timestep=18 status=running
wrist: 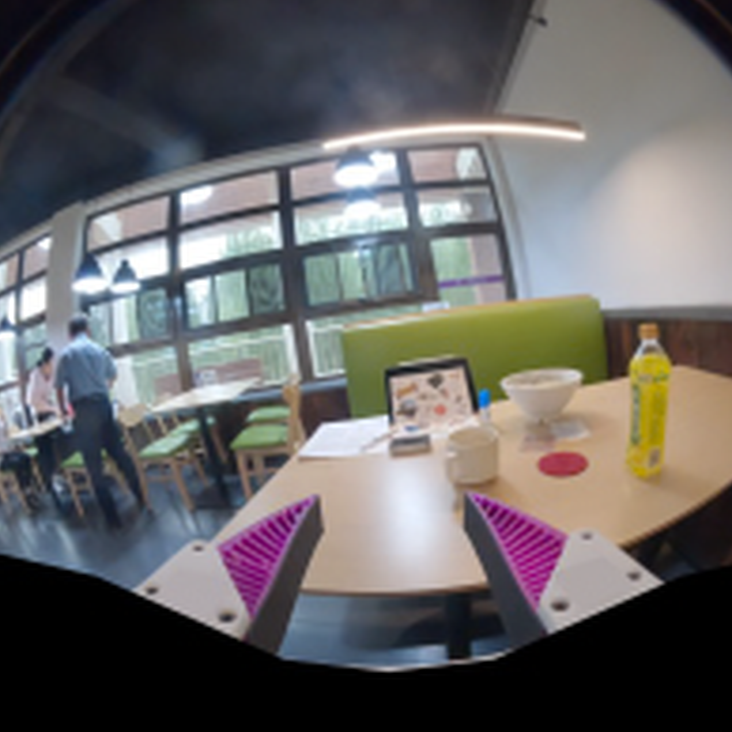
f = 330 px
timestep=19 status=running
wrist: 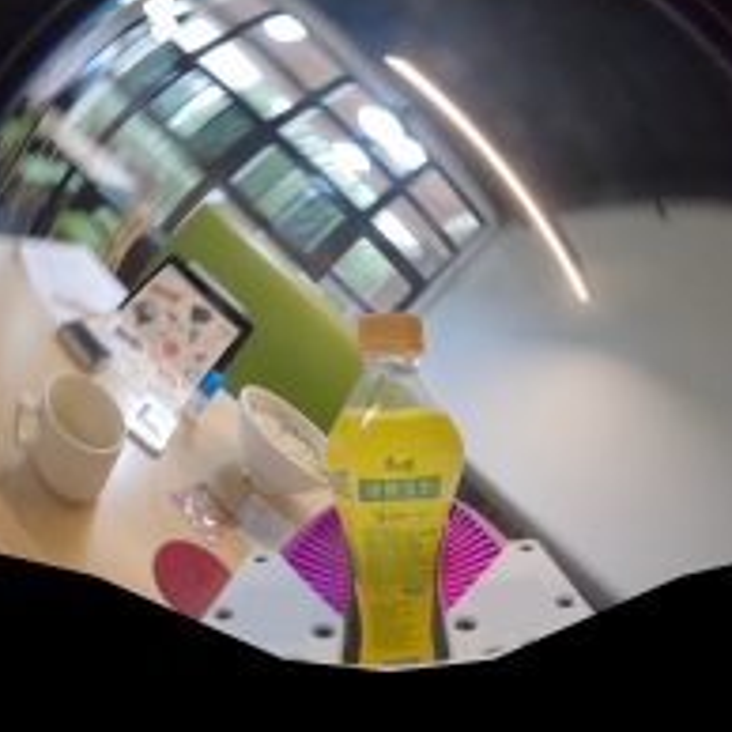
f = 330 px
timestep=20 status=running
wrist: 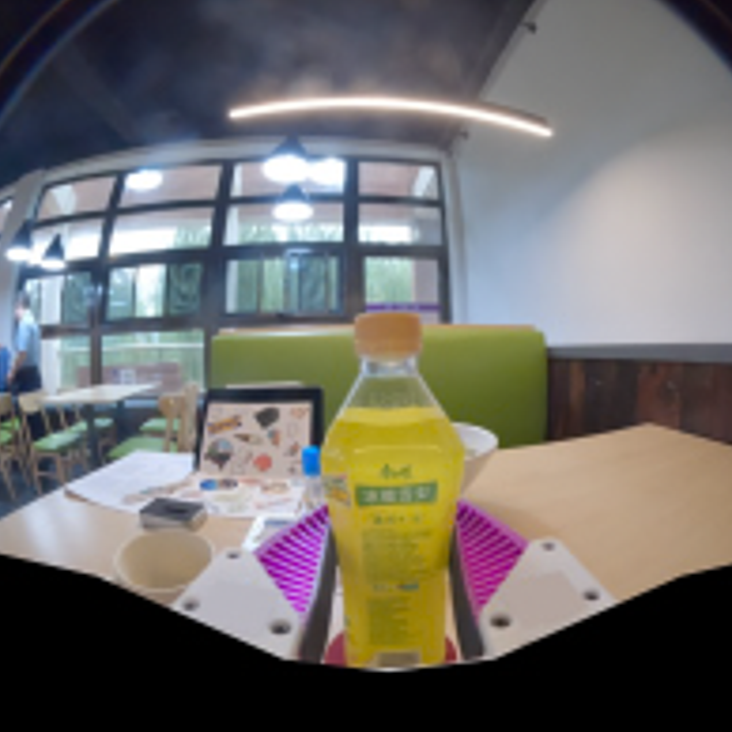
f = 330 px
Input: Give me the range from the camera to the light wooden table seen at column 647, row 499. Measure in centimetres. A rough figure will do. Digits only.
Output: 29
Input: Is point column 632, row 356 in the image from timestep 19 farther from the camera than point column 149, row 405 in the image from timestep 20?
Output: No
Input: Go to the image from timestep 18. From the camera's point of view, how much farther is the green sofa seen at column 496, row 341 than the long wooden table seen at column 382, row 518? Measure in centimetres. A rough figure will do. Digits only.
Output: 96
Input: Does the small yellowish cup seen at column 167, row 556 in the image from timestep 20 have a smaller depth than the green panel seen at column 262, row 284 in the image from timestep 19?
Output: Yes
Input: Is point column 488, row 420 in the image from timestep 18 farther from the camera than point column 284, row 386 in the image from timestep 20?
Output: Yes
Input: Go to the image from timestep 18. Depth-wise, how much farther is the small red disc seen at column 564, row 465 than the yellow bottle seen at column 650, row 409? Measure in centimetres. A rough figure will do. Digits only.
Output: 14
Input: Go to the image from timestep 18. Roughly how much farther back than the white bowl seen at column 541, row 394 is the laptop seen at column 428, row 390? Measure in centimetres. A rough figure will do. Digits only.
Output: 30
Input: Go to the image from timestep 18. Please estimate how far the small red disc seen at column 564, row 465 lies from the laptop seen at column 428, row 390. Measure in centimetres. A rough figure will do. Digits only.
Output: 49
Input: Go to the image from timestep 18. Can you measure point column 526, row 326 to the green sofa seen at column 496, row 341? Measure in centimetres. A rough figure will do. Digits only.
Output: 16
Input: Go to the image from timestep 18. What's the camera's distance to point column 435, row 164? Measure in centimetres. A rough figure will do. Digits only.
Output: 307
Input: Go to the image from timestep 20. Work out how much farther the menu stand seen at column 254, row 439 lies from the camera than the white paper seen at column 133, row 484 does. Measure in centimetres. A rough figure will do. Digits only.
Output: 14
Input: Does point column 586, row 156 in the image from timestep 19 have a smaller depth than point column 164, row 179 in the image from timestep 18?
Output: Yes
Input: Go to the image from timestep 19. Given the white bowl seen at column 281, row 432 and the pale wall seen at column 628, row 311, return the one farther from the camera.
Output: pale wall
